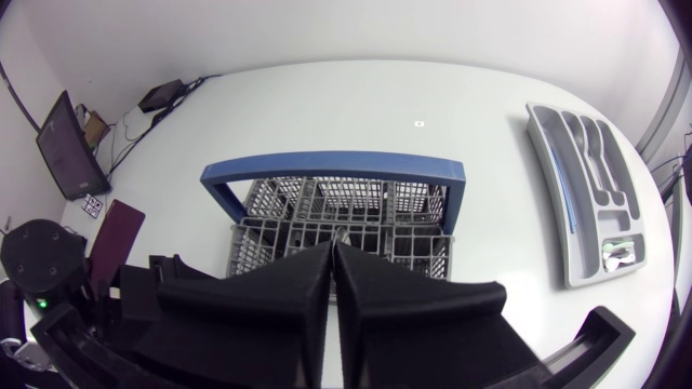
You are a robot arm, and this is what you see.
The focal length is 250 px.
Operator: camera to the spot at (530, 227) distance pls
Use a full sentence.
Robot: From the viewpoint of this photo, the spot at (530, 227) is 29.5 cm away.
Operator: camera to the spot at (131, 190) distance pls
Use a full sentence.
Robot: From the viewpoint of this photo, the spot at (131, 190) is 53.7 cm away.
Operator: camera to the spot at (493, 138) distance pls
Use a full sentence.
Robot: From the viewpoint of this photo, the spot at (493, 138) is 40.4 cm away.
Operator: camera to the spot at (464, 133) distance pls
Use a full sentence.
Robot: From the viewpoint of this photo, the spot at (464, 133) is 42.4 cm away.
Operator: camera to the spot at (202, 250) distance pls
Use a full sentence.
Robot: From the viewpoint of this photo, the spot at (202, 250) is 38.7 cm away.
